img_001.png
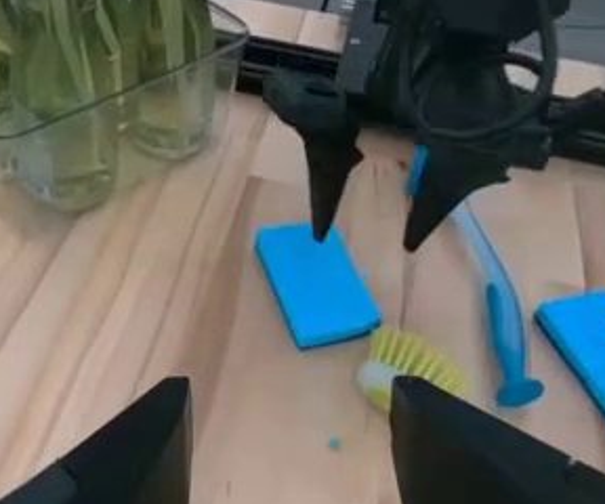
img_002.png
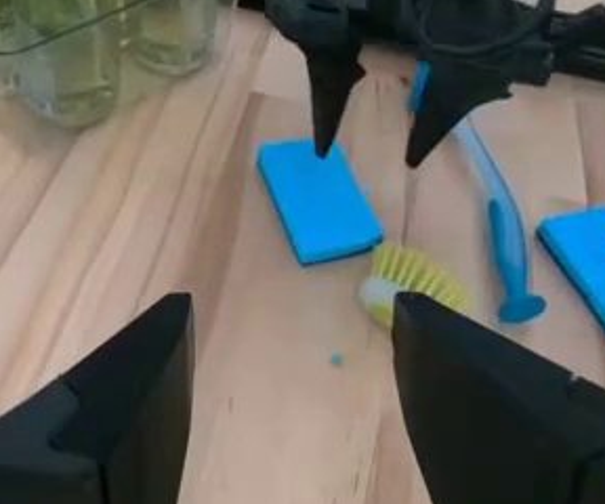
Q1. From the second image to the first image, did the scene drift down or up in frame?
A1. down

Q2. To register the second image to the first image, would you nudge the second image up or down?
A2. down

